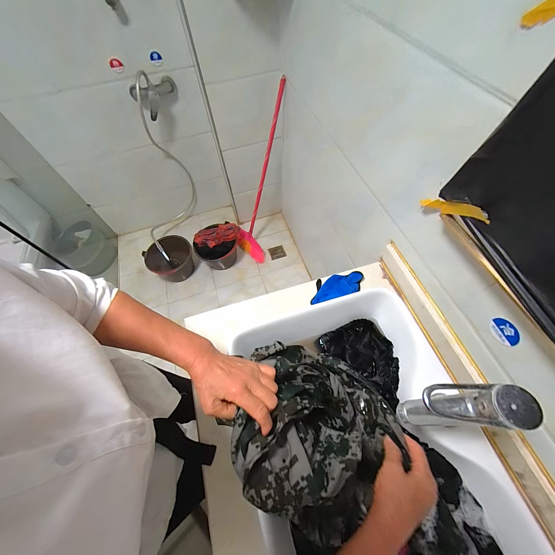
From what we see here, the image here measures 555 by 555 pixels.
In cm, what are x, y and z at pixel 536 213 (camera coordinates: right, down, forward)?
(32.0, -7.9, 29.6)

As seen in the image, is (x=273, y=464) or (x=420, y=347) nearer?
(x=273, y=464)

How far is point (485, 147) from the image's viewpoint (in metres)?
0.319

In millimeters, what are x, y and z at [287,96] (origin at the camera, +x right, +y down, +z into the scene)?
(44, -817, 1085)

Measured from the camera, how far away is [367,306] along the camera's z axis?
0.507 m

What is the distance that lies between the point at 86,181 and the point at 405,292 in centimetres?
172.6

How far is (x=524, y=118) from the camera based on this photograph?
10.75 inches

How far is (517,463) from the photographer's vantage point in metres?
0.437

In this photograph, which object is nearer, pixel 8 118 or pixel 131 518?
pixel 131 518

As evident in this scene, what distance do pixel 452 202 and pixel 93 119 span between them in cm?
155.5

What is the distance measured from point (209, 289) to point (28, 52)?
123.7cm

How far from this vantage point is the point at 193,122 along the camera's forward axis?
1299mm

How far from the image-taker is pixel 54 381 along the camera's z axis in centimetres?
20.9

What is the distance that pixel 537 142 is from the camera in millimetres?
272

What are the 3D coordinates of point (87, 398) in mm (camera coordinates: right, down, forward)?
(-177, 113, 224)

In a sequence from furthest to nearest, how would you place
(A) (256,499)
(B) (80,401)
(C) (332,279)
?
(C) (332,279), (A) (256,499), (B) (80,401)

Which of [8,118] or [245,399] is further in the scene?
[8,118]

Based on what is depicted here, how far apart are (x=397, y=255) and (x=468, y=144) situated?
290 mm

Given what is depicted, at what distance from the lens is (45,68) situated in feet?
3.227

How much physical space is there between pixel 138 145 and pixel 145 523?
5.046ft

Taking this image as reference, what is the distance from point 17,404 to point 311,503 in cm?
35.0

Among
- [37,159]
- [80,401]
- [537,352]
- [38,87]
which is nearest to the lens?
[80,401]

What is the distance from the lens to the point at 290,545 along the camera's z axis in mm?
372
